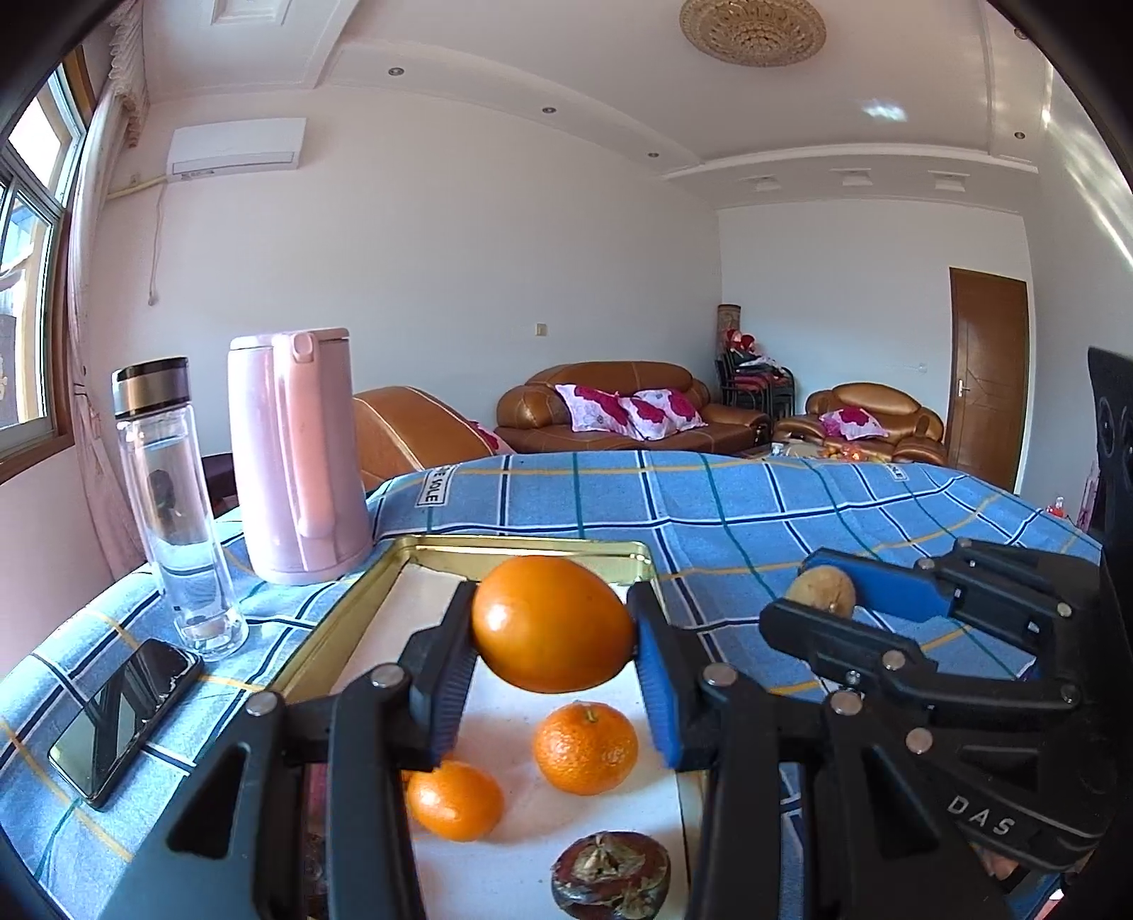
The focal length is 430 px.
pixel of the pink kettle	(294,453)
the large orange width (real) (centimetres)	4
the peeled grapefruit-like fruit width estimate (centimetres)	No peeled grapefruit-like fruit in view.
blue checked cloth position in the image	(779,510)
